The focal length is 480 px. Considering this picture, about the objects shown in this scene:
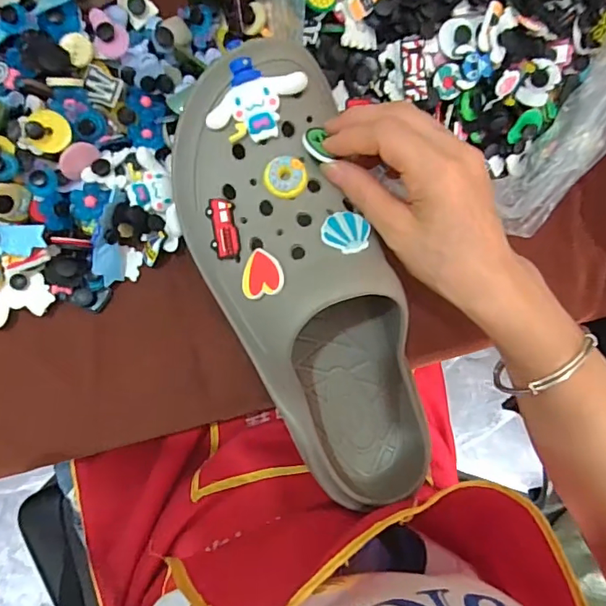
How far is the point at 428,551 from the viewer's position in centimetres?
29.9

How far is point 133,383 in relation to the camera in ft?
1.092

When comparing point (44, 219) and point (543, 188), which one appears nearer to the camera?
point (44, 219)

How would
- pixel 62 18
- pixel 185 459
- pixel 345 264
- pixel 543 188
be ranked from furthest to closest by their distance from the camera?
pixel 185 459
pixel 543 188
pixel 62 18
pixel 345 264

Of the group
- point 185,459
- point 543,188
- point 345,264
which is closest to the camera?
point 345,264

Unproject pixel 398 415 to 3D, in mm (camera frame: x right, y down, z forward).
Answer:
(67, 79, 338)

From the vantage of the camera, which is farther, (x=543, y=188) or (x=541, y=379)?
(x=543, y=188)

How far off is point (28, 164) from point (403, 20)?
25.8 centimetres

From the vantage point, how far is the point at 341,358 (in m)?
0.332

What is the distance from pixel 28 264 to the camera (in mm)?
302

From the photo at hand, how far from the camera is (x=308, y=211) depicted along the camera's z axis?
0.874ft

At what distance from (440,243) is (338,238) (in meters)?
0.052

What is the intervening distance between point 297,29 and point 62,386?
0.282m

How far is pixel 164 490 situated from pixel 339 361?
0.182 meters

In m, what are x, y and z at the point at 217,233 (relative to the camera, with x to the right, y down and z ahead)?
(-0.048, -0.039, 0.270)

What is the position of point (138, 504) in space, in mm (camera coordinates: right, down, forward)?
(-131, 161, 385)

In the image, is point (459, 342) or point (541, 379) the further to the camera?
point (459, 342)

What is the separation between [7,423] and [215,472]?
0.144 m

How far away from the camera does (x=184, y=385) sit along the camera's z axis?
0.336 m

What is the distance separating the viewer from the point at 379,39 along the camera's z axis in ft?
1.060

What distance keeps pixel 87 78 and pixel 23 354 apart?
184 millimetres

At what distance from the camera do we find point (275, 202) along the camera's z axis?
10.61 inches

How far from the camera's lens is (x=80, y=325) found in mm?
324
